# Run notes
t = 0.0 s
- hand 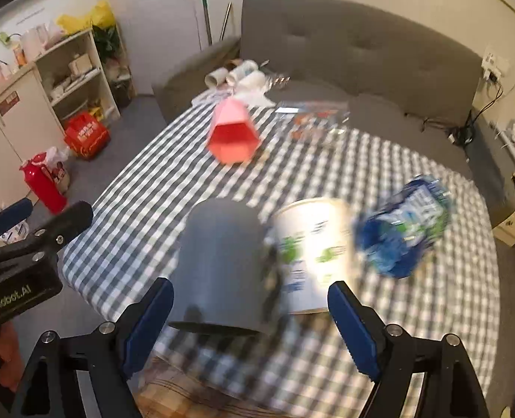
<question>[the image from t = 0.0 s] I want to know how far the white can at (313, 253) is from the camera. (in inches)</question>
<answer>It's about 6.2 in away.</answer>
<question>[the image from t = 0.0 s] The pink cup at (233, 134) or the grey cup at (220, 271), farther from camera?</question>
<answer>The pink cup is the farther one.</answer>
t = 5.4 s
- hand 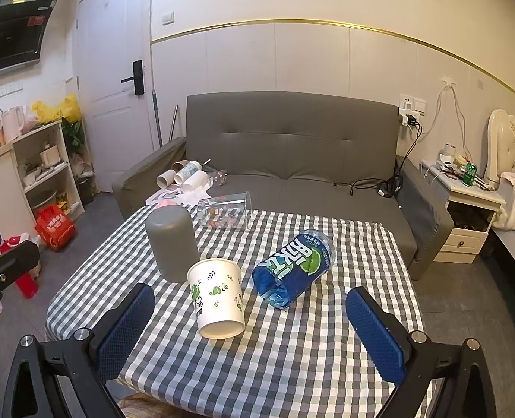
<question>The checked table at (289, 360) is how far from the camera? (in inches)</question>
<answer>Around 8.5 in.</answer>
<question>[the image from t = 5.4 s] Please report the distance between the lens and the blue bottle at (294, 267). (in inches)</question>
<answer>Maybe 10.4 in.</answer>
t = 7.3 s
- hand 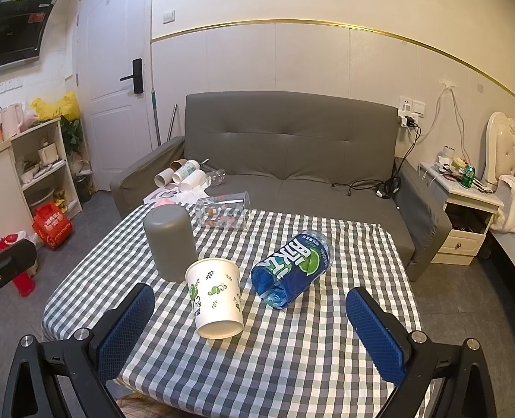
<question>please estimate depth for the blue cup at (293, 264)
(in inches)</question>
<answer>Looks like 10.5 in.</answer>
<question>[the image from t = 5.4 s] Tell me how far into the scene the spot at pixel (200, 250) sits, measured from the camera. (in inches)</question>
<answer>Its depth is about 15.2 in.</answer>
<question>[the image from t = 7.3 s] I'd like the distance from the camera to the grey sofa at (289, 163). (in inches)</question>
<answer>Looks like 45.3 in.</answer>
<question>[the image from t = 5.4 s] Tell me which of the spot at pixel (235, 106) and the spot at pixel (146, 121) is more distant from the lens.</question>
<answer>The spot at pixel (146, 121), it's more distant.</answer>
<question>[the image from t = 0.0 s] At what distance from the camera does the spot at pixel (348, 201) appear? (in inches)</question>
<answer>I'd estimate 10.2 in.</answer>
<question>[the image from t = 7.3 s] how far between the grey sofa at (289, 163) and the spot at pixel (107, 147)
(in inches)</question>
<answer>Just about 58.4 in.</answer>
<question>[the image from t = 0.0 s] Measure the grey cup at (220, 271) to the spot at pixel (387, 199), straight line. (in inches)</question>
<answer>It's about 9.0 in.</answer>
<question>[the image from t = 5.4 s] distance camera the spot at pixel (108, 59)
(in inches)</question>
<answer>Somewhere near 46.1 in.</answer>
